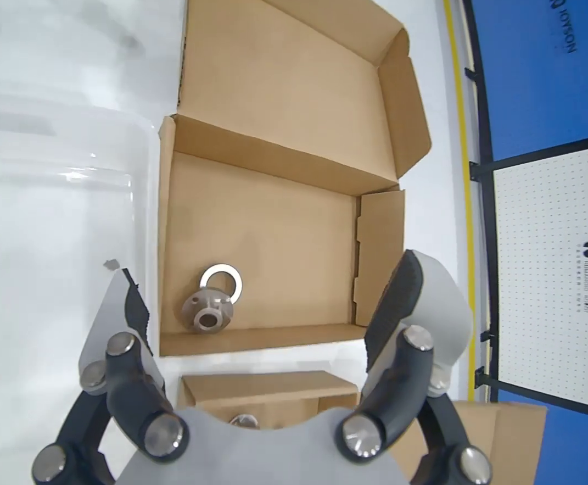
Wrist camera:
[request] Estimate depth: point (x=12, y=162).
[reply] Relative to the camera, point (x=12, y=162) sits at a depth of 20.8 centimetres.
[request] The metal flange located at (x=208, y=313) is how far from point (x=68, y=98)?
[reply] The distance of point (x=68, y=98) from the metal flange located at (x=208, y=313) is about 26.2 centimetres.
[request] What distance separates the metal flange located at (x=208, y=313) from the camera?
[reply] Looking through the camera, the metal flange located at (x=208, y=313) is about 28.4 centimetres away.
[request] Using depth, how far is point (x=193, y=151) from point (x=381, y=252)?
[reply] A string stretched from point (x=193, y=151) to point (x=381, y=252) would measure 28.7 centimetres.
